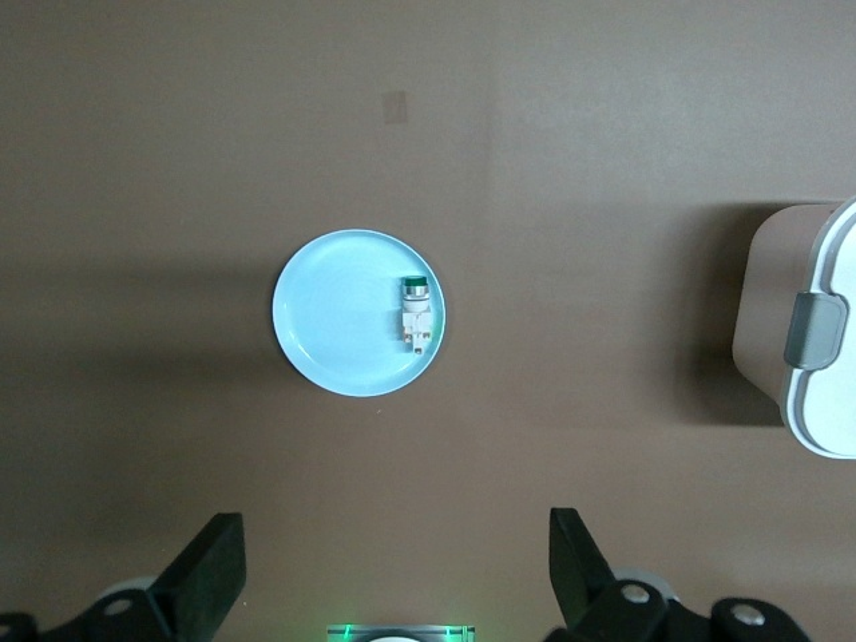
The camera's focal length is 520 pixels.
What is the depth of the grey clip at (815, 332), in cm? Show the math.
Real span ≈ 6.6 cm
Edge pixels: (808, 370), (823, 293)
Span in the image = sqrt((823 - 808)^2 + (370 - 293)^2) = 78 px
Distance from the camera = focal length * real span / span in the image = 520 * 6.6 / 78 = 44.0 cm
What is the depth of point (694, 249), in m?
0.561
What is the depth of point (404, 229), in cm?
55.1
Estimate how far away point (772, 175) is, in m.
0.541
